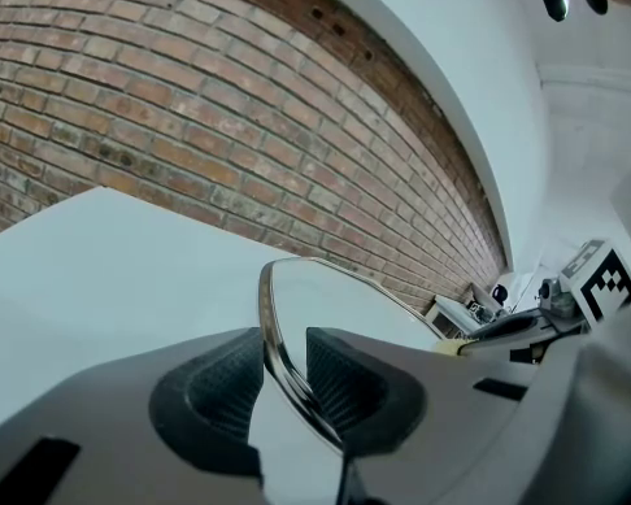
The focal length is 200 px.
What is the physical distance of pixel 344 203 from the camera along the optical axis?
613mm

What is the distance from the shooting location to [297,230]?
583 mm

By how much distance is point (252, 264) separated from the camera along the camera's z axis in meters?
0.328

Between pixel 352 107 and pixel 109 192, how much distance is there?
24.72 inches

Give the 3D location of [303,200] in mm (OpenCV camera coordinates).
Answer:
(-33, -148, 546)

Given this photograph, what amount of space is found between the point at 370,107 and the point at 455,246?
977mm

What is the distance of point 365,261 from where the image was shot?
0.776 m

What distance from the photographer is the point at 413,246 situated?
2.884 feet

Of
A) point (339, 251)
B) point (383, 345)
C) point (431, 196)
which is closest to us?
point (383, 345)

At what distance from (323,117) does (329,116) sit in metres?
0.017

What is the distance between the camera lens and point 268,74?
0.352 m

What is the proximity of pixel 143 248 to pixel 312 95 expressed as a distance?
515 mm

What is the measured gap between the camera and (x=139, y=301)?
0.436 feet

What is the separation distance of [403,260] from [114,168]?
107.9 centimetres

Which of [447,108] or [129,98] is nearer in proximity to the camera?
[129,98]

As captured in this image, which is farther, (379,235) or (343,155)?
(379,235)

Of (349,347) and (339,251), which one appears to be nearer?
(349,347)

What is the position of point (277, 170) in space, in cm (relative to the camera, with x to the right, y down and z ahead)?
(-9.6, -21.3, 47.5)

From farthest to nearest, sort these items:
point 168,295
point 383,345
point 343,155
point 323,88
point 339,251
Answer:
point 339,251
point 343,155
point 323,88
point 168,295
point 383,345

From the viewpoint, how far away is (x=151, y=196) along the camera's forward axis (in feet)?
1.183

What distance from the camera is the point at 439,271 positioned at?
113.1cm

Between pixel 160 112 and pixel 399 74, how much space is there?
71.7cm

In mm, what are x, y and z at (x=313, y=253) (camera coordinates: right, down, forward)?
(-6, 5, 647)
